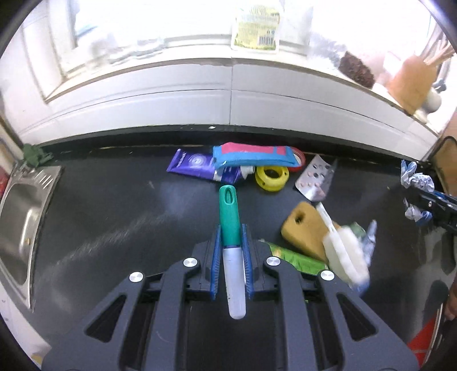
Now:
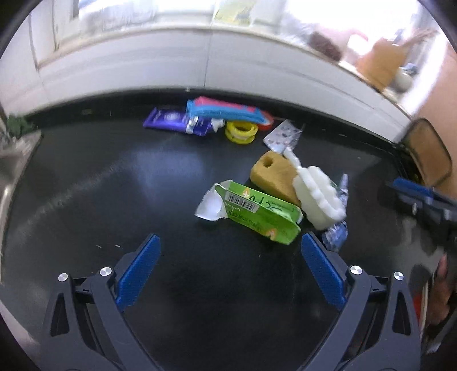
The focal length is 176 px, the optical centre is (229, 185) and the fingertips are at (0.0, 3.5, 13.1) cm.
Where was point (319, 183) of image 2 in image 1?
[348, 248]
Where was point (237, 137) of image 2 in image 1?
[268, 184]
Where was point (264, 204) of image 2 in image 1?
[293, 262]
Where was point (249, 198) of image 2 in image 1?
[280, 258]
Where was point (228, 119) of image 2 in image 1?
[258, 165]
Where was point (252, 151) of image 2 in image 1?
[283, 199]
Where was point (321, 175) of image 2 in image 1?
[351, 238]
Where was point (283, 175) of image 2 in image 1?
[313, 232]
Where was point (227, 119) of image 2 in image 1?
[257, 165]
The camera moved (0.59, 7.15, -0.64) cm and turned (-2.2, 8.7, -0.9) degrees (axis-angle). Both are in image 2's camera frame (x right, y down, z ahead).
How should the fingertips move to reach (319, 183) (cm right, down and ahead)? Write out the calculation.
In image 1: (348, 248)
Lens distortion: too large to triangulate
Depth ≈ 19.2 cm
Right of the camera ≈ 10.9 cm
Down from the camera ≈ -0.2 cm
Offset = (right, down, depth) - fingertips = (10.9, -0.2, 19.2) - (0.0, 3.5, 13.1) = (10.9, -3.7, 6.1) cm
Between the fingers? no
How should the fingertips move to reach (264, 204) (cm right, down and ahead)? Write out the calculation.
In image 1: (293, 262)
Lens distortion: too large to triangulate
Depth ≈ 22.2 cm
Right of the camera = (x - centre x) * depth / focal length = (264 - 229) * 22.2 / 176 = 4.4 cm
Down from the camera = (y - centre y) * depth / focal length = (204 - 185) * 22.2 / 176 = 2.4 cm
Offset = (right, down, depth) - fingertips = (4.4, 2.4, 22.2) - (0.0, 3.5, 13.1) = (4.4, -1.1, 9.1) cm
Between the fingers? no
